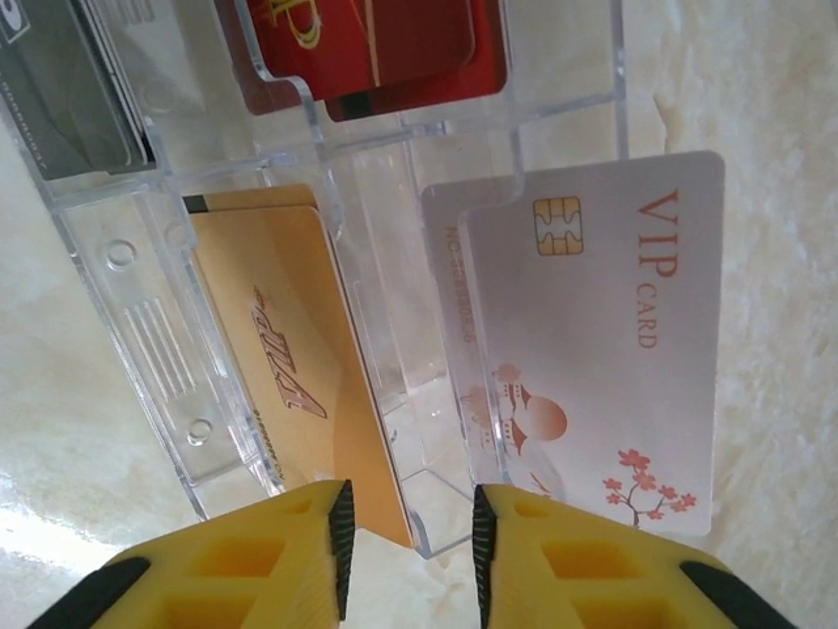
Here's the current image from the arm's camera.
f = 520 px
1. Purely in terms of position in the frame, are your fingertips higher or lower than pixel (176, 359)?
Lower.
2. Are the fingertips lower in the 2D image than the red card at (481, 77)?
Yes.
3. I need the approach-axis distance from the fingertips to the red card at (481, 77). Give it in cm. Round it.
Roughly 5 centimetres.
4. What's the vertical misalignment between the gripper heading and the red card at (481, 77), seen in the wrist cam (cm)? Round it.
7 centimetres up.
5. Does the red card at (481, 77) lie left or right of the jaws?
Right.
